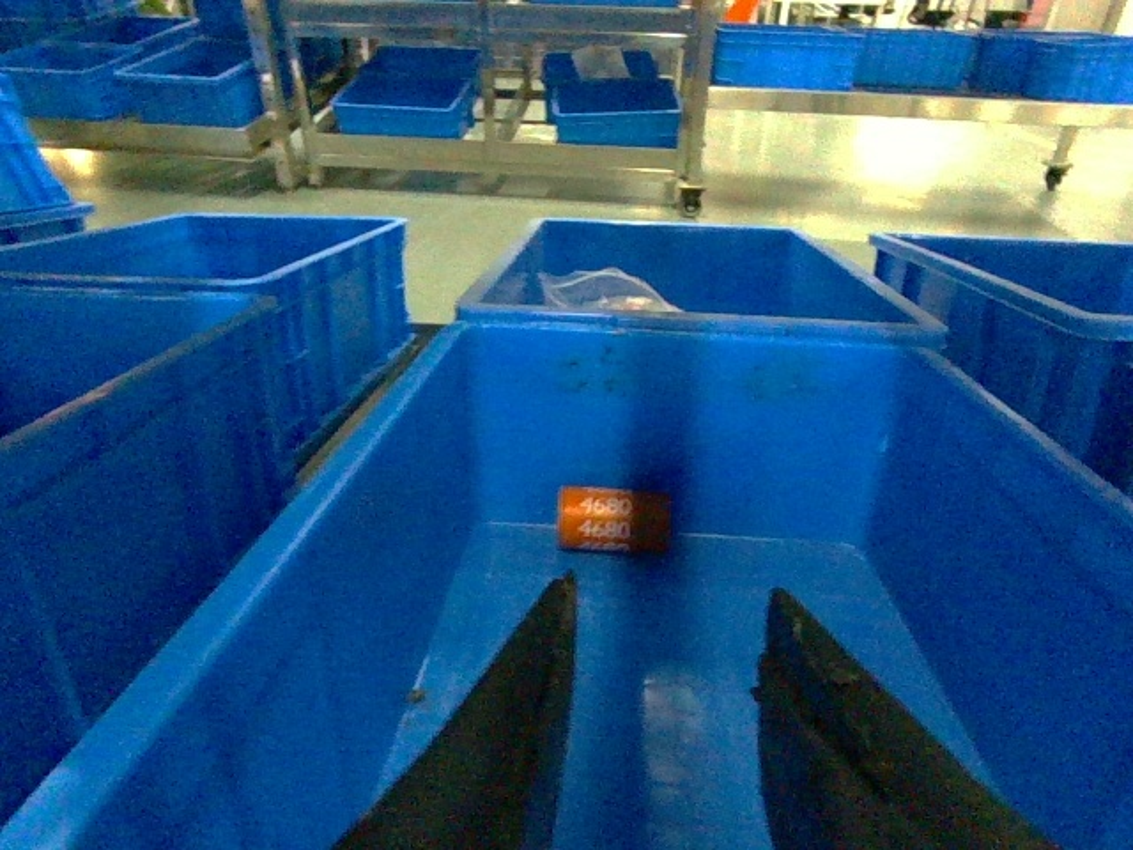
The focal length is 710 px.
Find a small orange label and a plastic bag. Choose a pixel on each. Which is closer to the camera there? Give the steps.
Small orange label: at (613, 519), depth ~ 49.6 cm
Plastic bag: at (592, 291), depth ~ 74.0 cm
Comparison: 49.6 < 74.0
Answer: small orange label
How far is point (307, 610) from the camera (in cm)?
24.4
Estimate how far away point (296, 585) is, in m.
0.23
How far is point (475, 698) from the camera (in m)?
0.08
